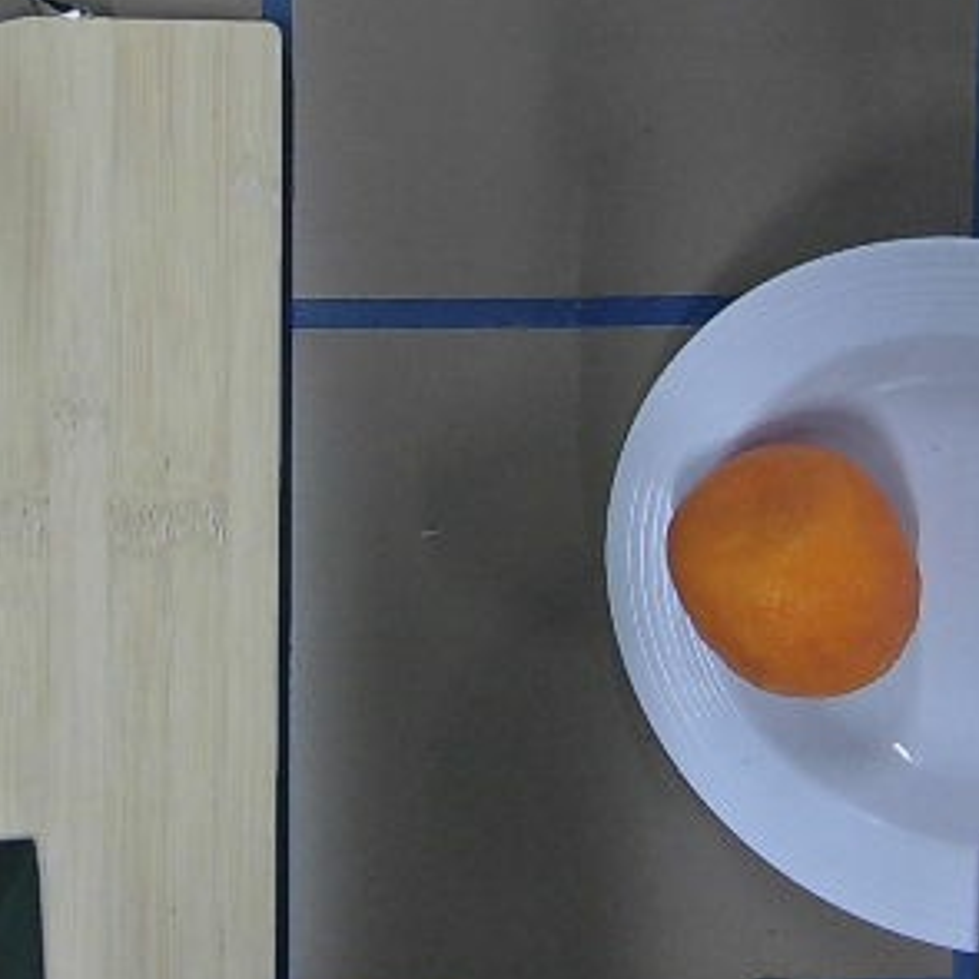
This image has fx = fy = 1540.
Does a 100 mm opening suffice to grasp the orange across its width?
yep
